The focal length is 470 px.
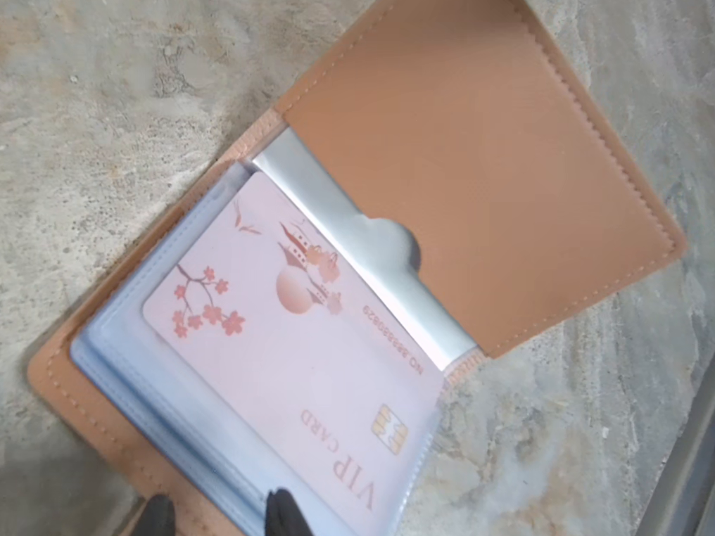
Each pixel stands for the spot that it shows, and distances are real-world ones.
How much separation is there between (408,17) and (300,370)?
0.303 feet

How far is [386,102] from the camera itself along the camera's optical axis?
141mm

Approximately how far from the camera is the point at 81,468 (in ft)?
0.305

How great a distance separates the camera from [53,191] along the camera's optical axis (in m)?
0.098

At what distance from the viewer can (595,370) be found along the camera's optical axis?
0.236 meters

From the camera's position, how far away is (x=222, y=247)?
0.115 meters

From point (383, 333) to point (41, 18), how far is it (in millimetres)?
125

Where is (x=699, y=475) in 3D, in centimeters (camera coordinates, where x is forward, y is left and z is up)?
(27.0, -14.6, -8.6)

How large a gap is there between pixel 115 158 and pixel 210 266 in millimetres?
37

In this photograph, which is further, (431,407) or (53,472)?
(431,407)

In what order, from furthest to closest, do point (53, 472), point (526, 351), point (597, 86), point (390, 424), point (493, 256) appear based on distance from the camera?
point (597, 86) → point (526, 351) → point (493, 256) → point (390, 424) → point (53, 472)

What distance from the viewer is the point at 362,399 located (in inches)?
5.28

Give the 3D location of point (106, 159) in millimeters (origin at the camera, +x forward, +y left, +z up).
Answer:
(108, 64, 26)

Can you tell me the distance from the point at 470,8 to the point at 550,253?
7.0 centimetres

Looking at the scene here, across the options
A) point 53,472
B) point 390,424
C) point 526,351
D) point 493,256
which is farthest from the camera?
point 526,351

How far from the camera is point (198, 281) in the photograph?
10.8 centimetres

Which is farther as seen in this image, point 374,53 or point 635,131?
point 635,131

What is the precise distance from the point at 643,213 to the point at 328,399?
0.099 m

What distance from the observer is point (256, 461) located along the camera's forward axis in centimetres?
10.6

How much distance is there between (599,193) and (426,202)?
0.044 metres

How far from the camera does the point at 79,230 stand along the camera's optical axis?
0.331ft

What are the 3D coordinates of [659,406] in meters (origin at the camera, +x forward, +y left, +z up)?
(0.264, -0.128, -0.057)

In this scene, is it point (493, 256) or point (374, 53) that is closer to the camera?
point (374, 53)
